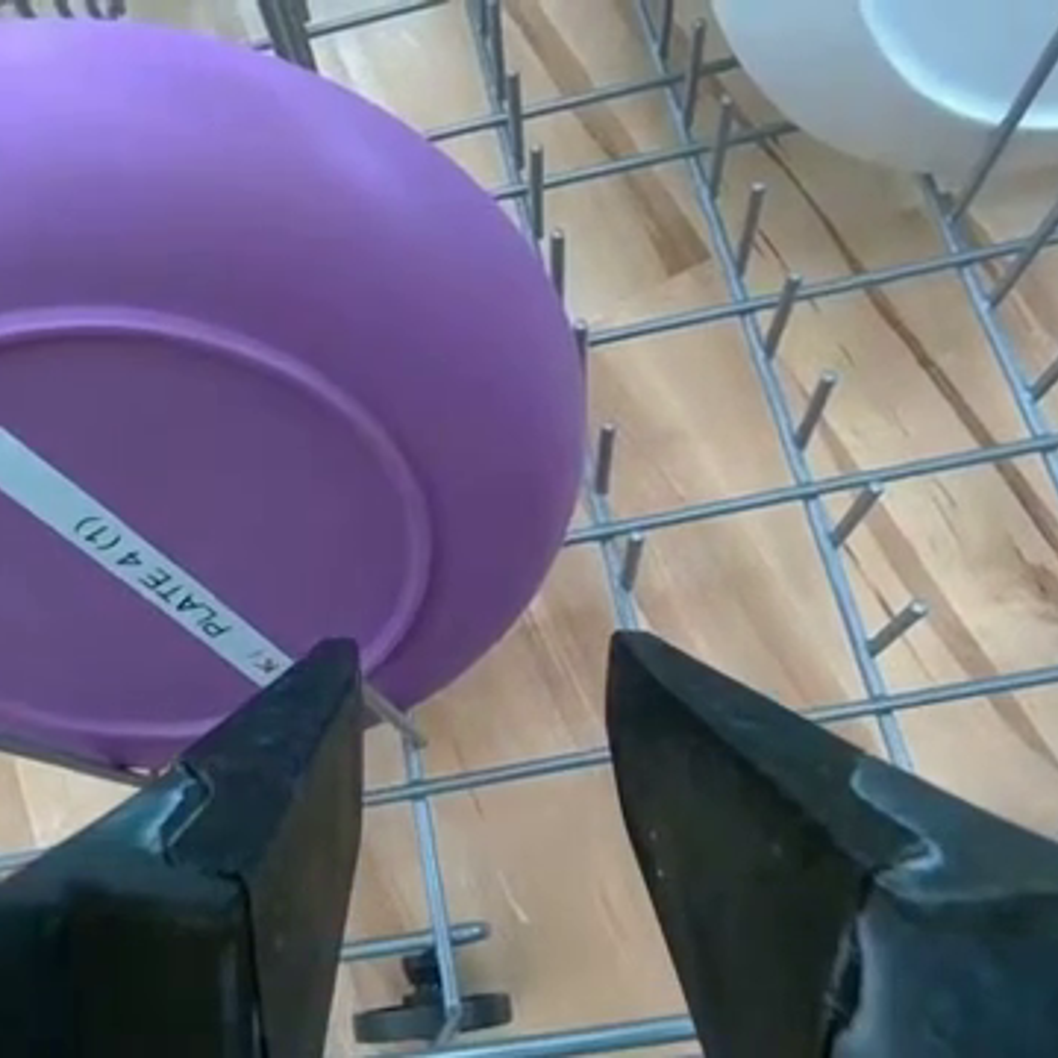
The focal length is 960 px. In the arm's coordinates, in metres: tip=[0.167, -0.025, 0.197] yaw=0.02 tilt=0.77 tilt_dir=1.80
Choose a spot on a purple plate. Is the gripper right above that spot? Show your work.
Purple plate: pixel (110, 401)
Going straight down, the gripper lands at: (567, 839)
Error right in the image ≈ -0.067 m
Error up in the image ≈ 0.057 m
Image right, in the arm's axes = (cos(yaw), sin(yaw)) = (cos(0.02), sin(0.02)) = (1.000, 0.020)
Image up, in the arm's axes = (-sin(yaw), cos(yaw)) = (-0.020, 1.000)
Move = error right × image right + error up × image up = -0.067 × (1.000, 0.020) + 0.057 × (-0.020, 1.000) = (-0.068, 0.056) m
Goal = tip + move = (0.167, -0.025) + (-0.068, 0.056) = (0.099, 0.031) m
Length of the move = √((-0.068)² + 0.056²) = 0.088 m
Lined up (within 0.02 m)? 0.088 ≥ 0.02, so no
